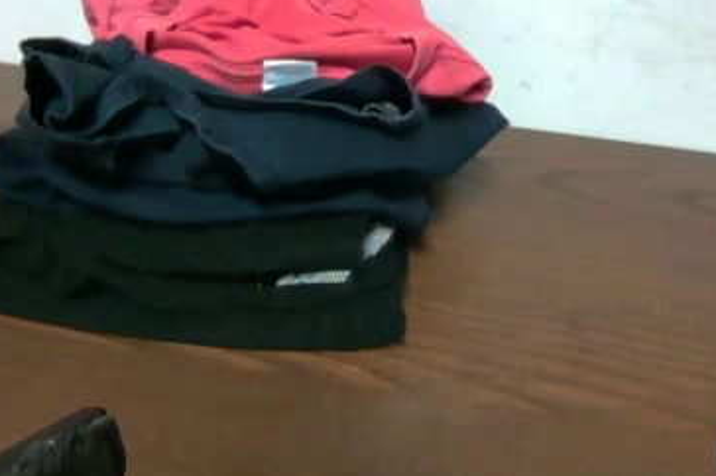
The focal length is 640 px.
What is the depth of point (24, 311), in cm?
33.8
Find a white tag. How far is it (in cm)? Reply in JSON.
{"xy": [284, 71], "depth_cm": 37.1}
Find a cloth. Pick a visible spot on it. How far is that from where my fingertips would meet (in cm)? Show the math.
Where the fingertips would meet: pixel (420, 439), depth ≈ 9.5 cm
Cloth: pixel (221, 2), depth ≈ 41.2 cm
Ahead = object depth − fingertip depth = 41.2 − 9.5 = 31.7 cm
Right of the fingertips ≈ -13.2 cm
Down from the fingertips ≈ -17.0 cm
Distance = √(ahead² + right² + down²) = √(31.7² + (-13.2)² + (-17.0)²) = 38.3 cm
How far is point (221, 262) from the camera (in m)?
0.344
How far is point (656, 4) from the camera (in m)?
0.550
